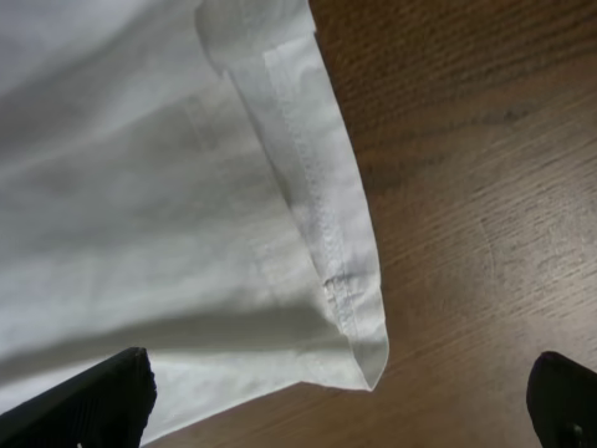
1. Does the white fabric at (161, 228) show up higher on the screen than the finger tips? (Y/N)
Y.
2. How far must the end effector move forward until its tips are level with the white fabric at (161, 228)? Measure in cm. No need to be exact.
Looks like 7cm.
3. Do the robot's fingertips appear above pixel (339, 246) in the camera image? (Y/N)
N.
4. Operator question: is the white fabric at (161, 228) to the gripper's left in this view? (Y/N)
Y
